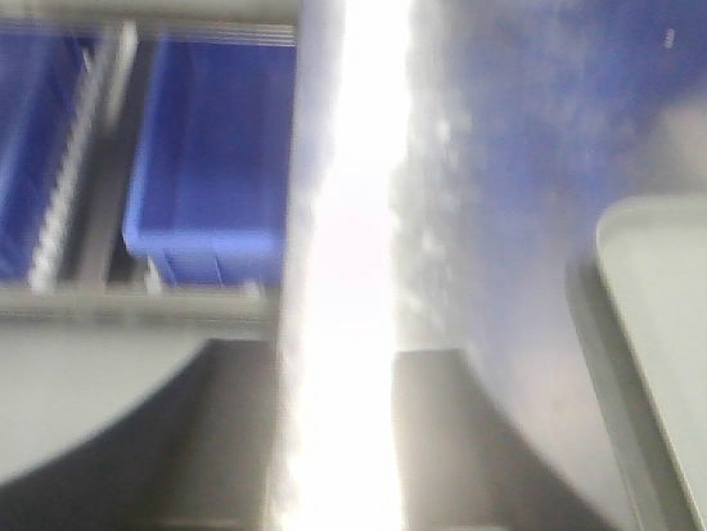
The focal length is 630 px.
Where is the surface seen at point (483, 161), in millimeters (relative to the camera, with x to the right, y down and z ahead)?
(74, -59, 360)

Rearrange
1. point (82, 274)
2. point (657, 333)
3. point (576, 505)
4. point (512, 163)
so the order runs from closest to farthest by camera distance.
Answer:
point (576, 505) < point (657, 333) < point (512, 163) < point (82, 274)

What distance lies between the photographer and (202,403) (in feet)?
0.317

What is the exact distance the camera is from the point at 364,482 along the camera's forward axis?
27.0 centimetres

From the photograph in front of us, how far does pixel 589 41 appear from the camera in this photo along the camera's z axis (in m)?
0.426

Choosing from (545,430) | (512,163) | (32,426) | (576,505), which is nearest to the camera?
(576,505)

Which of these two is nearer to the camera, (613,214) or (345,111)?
(613,214)

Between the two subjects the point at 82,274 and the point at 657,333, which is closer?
the point at 657,333

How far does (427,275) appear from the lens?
0.317 m

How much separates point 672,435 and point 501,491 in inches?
9.26

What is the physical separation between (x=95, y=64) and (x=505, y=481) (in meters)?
1.156

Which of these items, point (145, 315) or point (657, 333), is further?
point (145, 315)

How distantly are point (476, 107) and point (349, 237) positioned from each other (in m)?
0.126

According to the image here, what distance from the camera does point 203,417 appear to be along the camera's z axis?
9.4 centimetres

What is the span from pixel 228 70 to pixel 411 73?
751 mm

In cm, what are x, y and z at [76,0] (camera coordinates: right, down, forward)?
(-23.9, -22.9, 53.5)

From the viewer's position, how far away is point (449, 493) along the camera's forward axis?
8.4 centimetres

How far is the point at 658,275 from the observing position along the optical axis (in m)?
0.322

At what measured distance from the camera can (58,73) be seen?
935mm

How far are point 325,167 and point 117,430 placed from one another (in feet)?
0.903

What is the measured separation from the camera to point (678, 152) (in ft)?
1.235

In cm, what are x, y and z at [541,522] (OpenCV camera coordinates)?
(2.1, 2.8, 7.2)

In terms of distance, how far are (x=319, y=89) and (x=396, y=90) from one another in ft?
0.155
